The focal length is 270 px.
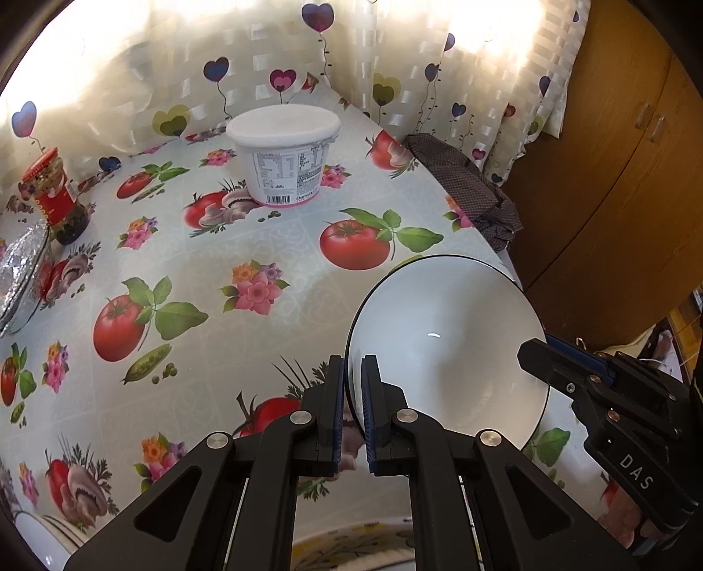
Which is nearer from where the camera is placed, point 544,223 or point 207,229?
point 207,229

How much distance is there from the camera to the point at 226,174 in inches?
12.09

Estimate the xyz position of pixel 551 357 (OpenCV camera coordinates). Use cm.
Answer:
(10.5, 3.3, 10.9)

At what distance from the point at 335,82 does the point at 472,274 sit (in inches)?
18.61

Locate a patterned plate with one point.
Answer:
[351,545]

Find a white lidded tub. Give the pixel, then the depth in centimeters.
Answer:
[283, 153], 21.6 centimeters

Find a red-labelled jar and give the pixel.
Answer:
(55, 193)

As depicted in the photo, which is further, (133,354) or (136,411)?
(133,354)

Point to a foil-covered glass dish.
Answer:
[22,272]

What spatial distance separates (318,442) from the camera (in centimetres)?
7.2

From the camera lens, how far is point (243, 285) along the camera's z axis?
0.22m

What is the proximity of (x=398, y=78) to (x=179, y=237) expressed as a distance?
50.0 centimetres

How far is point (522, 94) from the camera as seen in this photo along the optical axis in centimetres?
45.2

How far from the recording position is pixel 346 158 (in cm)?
33.8

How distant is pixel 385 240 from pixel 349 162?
144 millimetres

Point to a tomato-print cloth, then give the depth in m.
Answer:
(219, 272), 0.224 m

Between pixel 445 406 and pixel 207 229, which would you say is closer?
pixel 445 406

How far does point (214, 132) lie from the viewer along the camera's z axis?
1.237 ft

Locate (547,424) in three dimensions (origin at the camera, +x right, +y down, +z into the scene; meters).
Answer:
(0.183, 0.121, 0.178)

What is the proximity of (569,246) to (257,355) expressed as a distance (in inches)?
35.99

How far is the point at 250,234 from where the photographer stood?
0.829 ft

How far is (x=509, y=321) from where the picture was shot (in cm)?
14.4
